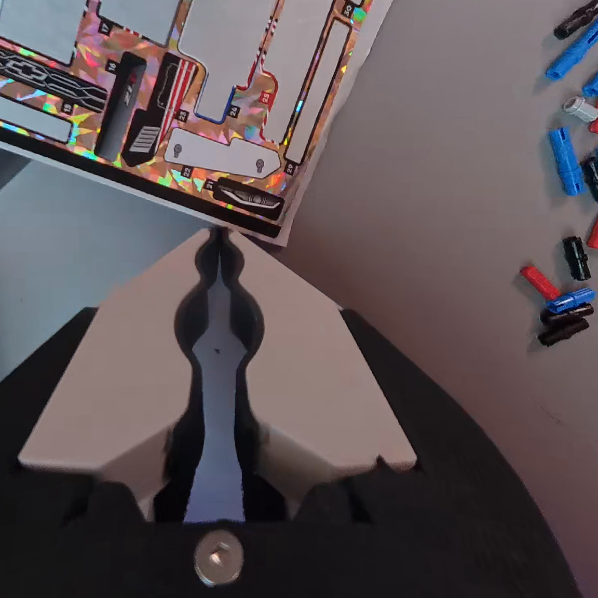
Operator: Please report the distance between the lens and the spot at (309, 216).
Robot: 15.5 cm
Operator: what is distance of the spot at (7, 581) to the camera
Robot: 4.5 cm
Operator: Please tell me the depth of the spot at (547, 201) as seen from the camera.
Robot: 16.9 cm
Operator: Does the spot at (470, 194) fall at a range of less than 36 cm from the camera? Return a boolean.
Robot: true
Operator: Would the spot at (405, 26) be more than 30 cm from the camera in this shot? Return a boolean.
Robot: false
